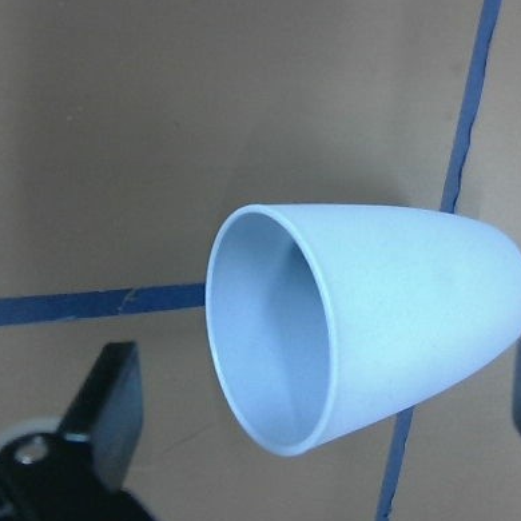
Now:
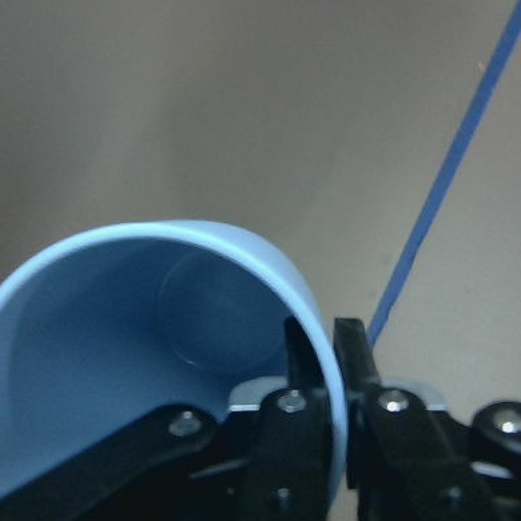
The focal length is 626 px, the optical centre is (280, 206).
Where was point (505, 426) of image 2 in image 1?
on the gripper
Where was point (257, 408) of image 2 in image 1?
on the gripper
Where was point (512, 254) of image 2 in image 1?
out of view
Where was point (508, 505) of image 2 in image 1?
on the gripper
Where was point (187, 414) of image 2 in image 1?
on the gripper
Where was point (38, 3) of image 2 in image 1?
out of view
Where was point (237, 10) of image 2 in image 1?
out of view
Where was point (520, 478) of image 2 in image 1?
on the gripper
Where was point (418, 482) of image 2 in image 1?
on the gripper
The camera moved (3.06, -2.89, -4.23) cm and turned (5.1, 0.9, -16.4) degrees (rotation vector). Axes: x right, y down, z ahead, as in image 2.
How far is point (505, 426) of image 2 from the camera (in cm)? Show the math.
In image 1: it moves with the camera, so can't triangulate
Depth ≈ 10.3 cm
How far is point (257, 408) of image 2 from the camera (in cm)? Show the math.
In image 1: it moves with the camera, so can't triangulate
Depth ≈ 11.4 cm
